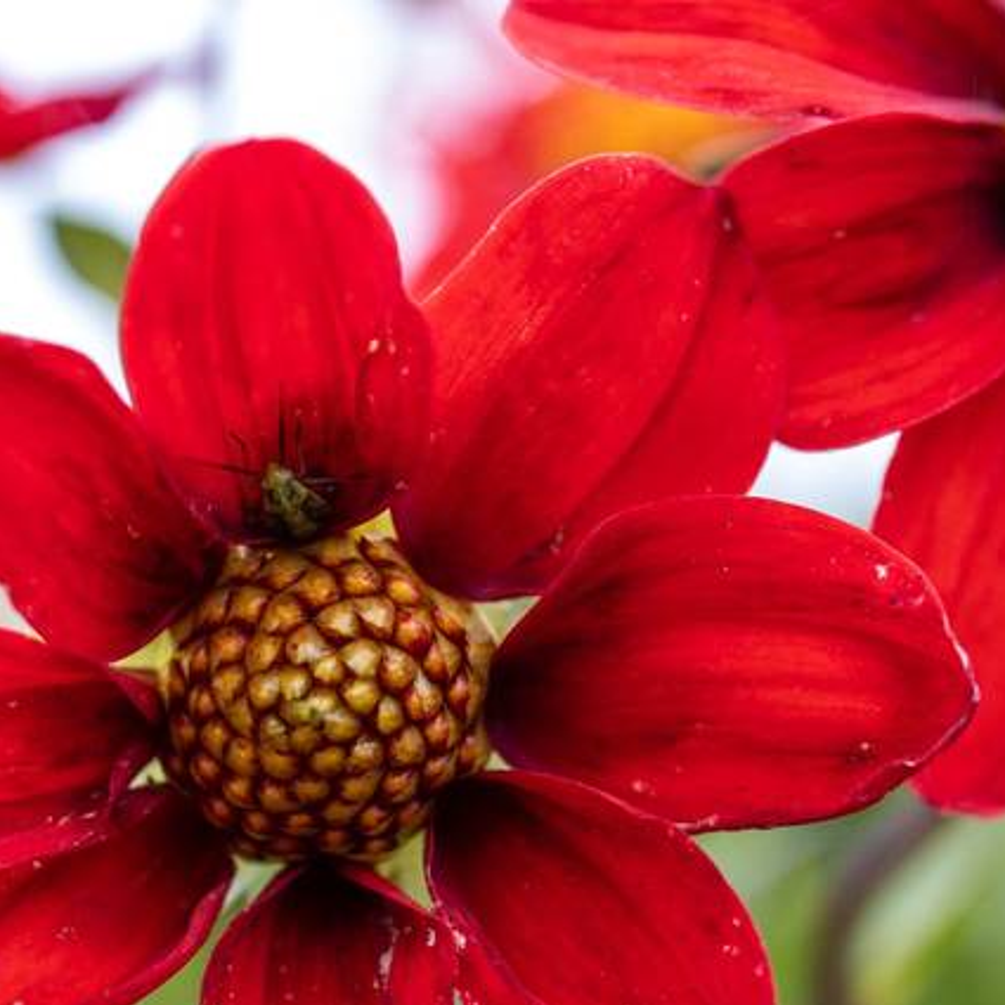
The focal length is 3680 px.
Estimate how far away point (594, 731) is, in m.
0.252
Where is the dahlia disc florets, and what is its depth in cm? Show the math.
Location: (325, 698)
Endpoints: (197, 800), (455, 599)
Apparent span = sqrt((455 - 197)**2 + (800 - 599)**2) = 327 px
Physical span ~ 2.3 cm
Depth = focal length * physical span / apparent span = 3680 * 2.3 / 327 = 25.9 cm
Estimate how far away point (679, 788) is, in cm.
24.7
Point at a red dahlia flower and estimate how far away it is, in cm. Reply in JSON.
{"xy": [370, 691], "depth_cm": 25.3}
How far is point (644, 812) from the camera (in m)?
0.246
